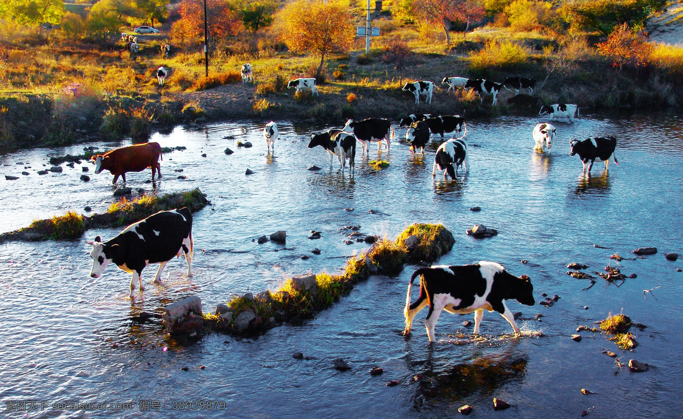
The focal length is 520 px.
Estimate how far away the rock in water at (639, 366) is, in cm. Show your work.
Edges: (628, 363), (648, 369)
Physical span: about 29.5 cm
Span in pixels = sqrt((648 - 628)^2 + (369 - 363)^2) = 21 px
Distance from the camera = focal length * physical span / span in pixels = 520 * 29.5 / 21 = 730.5 cm
